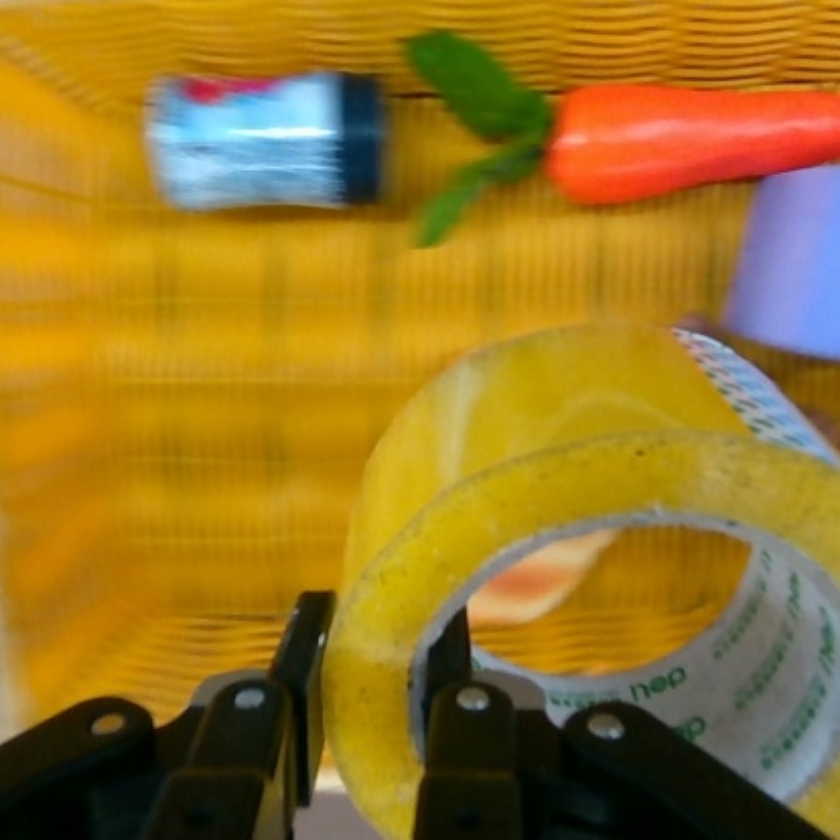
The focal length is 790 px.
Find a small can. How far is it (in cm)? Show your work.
Pixel: (291, 138)
Opposite edges: (151, 144), (382, 137)
Apparent size = √((382 − 151)² + (144 − 137)²) = 231 px
True size ≈ 7.9 cm
Depth = focal length × true size / apparent size = 790 × 7.9 / 231 = 27.0 cm
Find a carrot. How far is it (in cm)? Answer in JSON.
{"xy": [627, 141], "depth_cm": 28.1}
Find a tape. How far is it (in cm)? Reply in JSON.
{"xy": [550, 435], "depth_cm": 11.8}
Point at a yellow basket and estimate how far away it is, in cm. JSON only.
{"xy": [169, 384], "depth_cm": 32.9}
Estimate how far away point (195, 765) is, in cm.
10.1
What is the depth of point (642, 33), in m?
0.278
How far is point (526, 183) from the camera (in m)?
0.315
